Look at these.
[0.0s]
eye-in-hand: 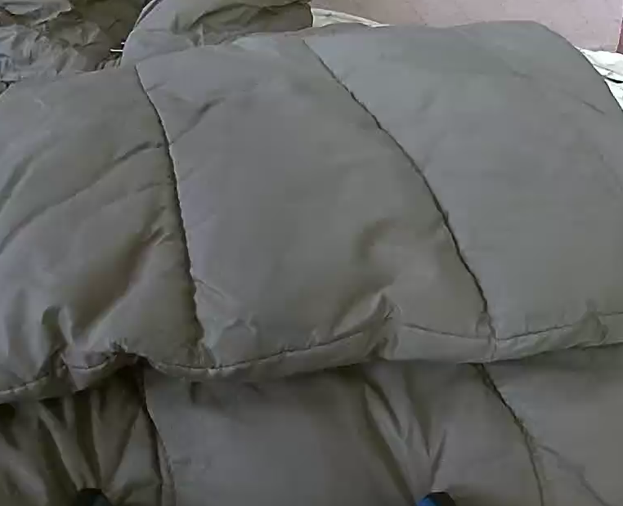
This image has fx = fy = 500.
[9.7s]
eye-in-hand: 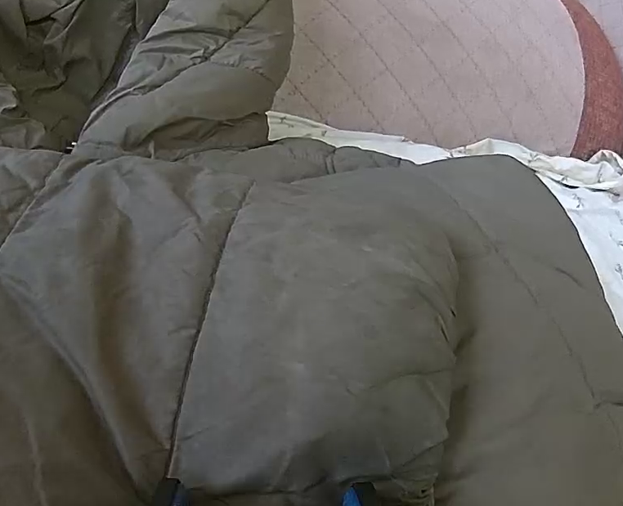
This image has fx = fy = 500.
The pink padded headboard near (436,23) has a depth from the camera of 403 mm.
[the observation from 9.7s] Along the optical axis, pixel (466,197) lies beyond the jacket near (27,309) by 88 mm.
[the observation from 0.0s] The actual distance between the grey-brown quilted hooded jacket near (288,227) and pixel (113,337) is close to 49 mm.
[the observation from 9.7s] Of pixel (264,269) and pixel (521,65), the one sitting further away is pixel (521,65).
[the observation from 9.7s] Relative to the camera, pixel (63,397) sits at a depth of 106 mm.
